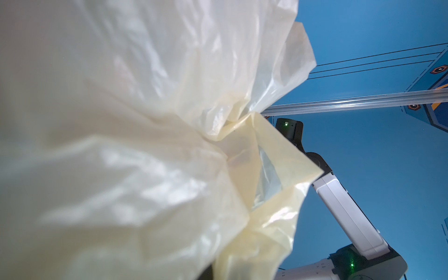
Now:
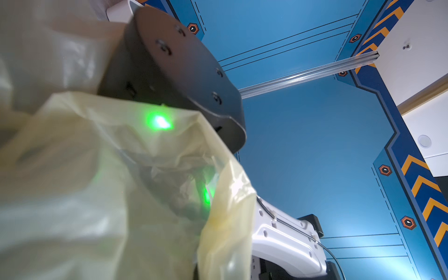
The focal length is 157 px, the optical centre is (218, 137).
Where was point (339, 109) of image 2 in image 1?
[403, 146]
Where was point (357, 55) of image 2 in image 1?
[437, 89]
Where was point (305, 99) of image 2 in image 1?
[360, 128]
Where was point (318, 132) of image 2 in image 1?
[372, 166]
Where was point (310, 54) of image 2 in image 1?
[376, 80]
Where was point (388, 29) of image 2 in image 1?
out of view
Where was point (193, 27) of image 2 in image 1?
hidden
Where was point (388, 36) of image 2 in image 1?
out of view
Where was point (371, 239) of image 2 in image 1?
out of view
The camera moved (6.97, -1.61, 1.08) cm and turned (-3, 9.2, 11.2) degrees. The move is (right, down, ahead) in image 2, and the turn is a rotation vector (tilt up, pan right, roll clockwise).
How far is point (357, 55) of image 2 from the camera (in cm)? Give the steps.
Match in image 1: (437, 89)
Lens distortion: small, but non-square pixels can throw off triangulation
Depth: about 80.0 cm
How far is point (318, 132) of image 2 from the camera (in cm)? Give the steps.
Match in image 1: (372, 166)
Lens distortion: small
Corrected for the turn = (372, 166) rotated by (3, -9.2, -11.2) degrees = (330, 130)
Parallax in x = 330 - 318 = 12 px
Pixels from centre = 330 - 218 = 112 px
Depth = (focal length * move right - pixels from centre * move ahead) / parallax = (157 * 6.97 - 112 * 1.08) / 12 = (1094.29 - 120.96) / 12 = 973.33 / 12 = 81.1 cm
